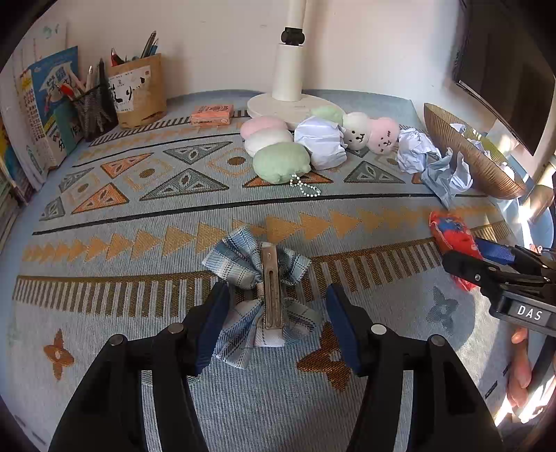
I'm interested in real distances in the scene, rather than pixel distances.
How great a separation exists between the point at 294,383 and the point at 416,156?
24.4 centimetres

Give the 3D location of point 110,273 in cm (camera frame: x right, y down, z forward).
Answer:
(-12.4, 3.1, 12.4)

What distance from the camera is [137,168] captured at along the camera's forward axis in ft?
0.664

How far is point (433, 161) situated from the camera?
19.2 cm

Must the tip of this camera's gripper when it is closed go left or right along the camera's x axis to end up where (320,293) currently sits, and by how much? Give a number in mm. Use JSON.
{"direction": "right", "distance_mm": 29}

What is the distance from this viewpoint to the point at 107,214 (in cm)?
15.8

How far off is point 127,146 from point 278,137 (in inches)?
8.76

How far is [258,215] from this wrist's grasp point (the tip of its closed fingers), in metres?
0.063

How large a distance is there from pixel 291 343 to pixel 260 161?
14.1 centimetres

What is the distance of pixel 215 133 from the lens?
0.252 m

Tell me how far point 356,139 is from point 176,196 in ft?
0.677

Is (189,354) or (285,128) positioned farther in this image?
(285,128)

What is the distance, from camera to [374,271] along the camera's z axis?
0.469 feet

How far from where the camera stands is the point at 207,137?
0.243 m

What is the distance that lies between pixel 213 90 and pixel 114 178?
262 mm

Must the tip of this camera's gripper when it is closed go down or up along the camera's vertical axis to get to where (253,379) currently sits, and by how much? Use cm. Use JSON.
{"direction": "down", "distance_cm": 4.5}

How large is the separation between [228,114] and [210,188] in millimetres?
140

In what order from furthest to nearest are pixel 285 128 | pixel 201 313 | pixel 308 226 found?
pixel 285 128
pixel 308 226
pixel 201 313

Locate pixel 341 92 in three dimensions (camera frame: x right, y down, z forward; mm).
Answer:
(138, -294, 366)

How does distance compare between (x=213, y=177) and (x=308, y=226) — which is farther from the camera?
(x=213, y=177)

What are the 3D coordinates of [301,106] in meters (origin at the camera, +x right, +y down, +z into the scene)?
(0.041, -0.195, 0.291)

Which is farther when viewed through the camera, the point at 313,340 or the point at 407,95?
the point at 407,95

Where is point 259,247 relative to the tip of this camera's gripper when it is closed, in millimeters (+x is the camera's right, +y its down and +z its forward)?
(-10, -25, 3)

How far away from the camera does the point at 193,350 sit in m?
0.064

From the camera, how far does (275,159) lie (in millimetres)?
172

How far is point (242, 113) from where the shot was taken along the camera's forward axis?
0.970 feet

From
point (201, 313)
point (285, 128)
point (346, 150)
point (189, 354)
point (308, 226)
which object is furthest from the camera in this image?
point (346, 150)
